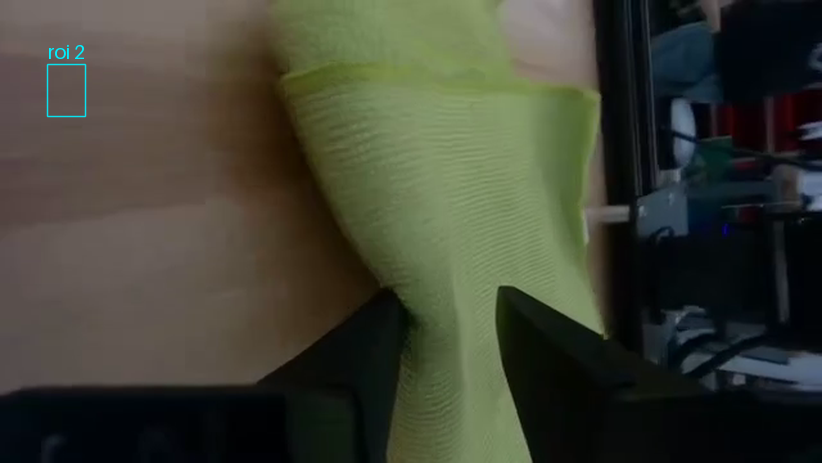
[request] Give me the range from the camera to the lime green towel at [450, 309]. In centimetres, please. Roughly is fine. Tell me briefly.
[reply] Close to 11 centimeters.
